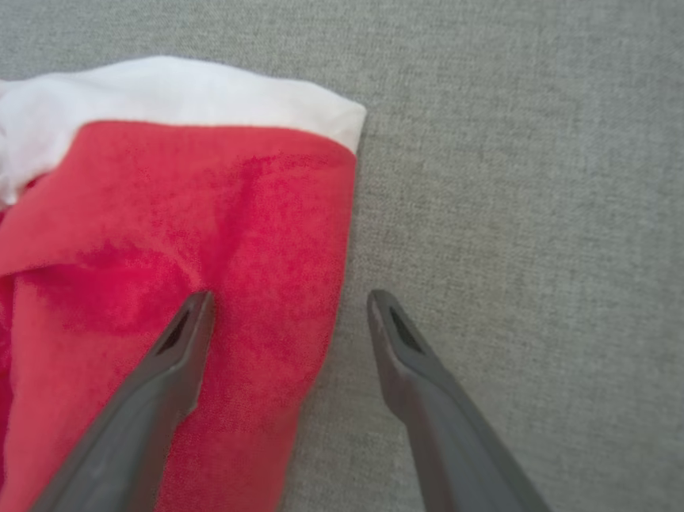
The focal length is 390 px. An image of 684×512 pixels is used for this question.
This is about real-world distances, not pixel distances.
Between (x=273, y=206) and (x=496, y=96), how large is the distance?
7.0 cm

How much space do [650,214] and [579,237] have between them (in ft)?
0.06

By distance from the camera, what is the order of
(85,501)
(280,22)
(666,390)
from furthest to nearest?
(280,22), (666,390), (85,501)

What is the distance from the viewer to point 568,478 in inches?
3.74

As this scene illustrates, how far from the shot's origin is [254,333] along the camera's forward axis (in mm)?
99

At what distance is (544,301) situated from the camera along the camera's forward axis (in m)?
0.10

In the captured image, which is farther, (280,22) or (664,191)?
(280,22)

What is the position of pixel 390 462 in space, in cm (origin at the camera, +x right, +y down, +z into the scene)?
(1.2, 5.4, 10.2)

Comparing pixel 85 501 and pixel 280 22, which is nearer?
pixel 85 501

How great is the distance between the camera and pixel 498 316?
102 millimetres

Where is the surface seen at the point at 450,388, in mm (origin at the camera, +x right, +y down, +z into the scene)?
(20, 25, 74)

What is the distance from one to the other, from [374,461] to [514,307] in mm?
54

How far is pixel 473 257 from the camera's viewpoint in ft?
0.35

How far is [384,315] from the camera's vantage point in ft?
0.31

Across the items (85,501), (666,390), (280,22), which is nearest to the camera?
(85,501)

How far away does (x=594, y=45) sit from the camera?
113 mm

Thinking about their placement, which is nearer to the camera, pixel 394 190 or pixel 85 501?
pixel 85 501

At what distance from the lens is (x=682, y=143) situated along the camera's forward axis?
0.342 ft

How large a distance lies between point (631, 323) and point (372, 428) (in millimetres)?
68

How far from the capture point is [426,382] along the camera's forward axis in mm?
75

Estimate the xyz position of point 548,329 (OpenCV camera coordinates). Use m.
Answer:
(0.050, 0.018, 0.100)

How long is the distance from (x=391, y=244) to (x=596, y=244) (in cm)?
5.0

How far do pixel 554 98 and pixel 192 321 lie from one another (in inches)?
4.37
